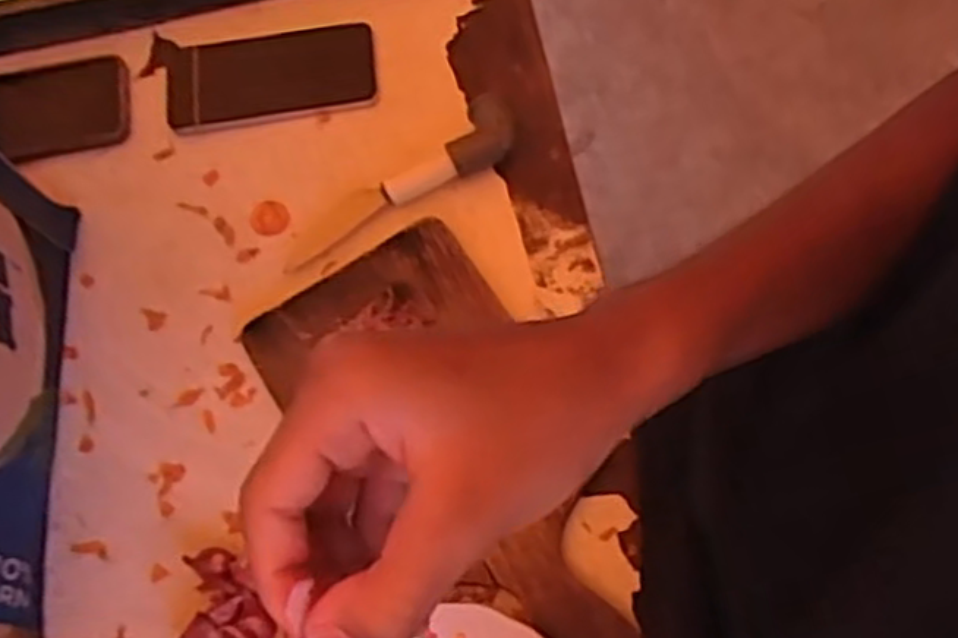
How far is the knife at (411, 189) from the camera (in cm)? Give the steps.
Edge pixels: (292, 276), (505, 106)
Physical span across the view ≈ 20.3 cm
Span in the image = √((505 - 292)² + (276 - 106)²) = 273 px
Focal length ≈ 990 px
Distance from the camera = focal length × physical span / span in the image = 990 × 20.3 / 273 = 73.6 cm
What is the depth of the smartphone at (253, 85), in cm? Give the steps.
Edge pixels: (166, 86), (376, 67)
Physical span across the view ≈ 16.7 cm
Span in the image = √((376 - 166)² + (86 - 67)²) = 211 px
Distance from the camera = focal length × physical span / span in the image = 990 × 16.7 / 211 = 78.4 cm
